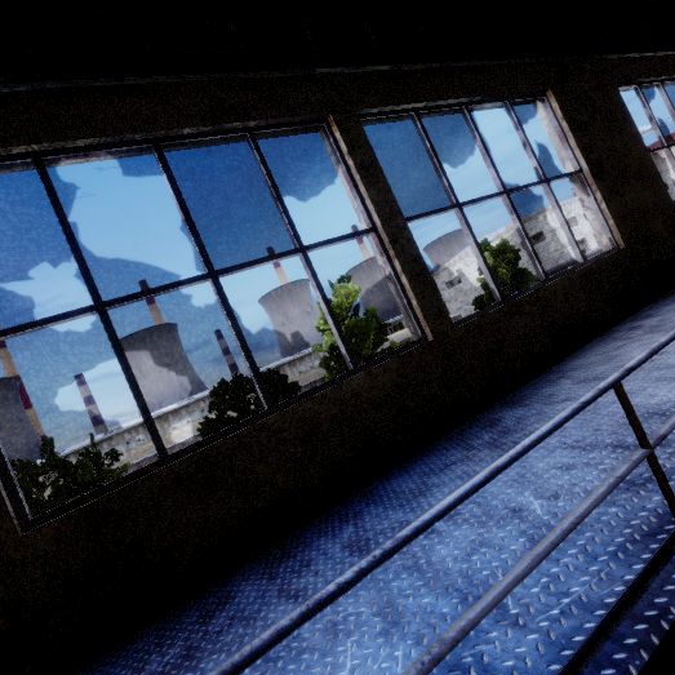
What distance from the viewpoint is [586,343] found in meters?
5.45

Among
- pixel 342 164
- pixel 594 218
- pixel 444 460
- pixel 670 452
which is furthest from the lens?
pixel 594 218

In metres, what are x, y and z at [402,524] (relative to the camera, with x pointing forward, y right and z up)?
(2.59, 0.40, -1.18)

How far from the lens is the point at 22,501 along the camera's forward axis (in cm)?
259

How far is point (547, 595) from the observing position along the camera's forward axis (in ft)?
5.03

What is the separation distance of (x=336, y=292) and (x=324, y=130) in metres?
18.5

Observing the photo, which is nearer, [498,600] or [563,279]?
[498,600]

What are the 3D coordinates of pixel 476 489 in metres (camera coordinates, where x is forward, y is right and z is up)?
(1.07, 0.36, -0.40)

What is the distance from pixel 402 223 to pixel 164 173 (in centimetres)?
241

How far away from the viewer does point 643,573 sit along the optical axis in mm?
1284

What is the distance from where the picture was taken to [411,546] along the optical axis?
2.28 m

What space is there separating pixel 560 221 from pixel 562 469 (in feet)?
15.4

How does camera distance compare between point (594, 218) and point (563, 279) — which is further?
point (594, 218)

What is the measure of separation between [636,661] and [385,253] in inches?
148

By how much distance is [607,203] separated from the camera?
21.2 feet

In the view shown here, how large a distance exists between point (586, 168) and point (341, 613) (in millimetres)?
7027

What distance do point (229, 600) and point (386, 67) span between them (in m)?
5.56

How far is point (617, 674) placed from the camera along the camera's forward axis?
1.15 meters

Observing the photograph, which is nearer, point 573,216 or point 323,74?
point 323,74

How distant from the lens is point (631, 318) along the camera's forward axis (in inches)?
232

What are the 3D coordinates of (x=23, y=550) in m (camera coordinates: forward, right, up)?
(2.48, -1.99, -1.35)

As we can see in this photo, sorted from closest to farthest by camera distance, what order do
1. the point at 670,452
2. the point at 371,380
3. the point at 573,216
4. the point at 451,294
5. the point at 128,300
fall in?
the point at 670,452 < the point at 128,300 < the point at 371,380 < the point at 573,216 < the point at 451,294

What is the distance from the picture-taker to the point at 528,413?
146 inches
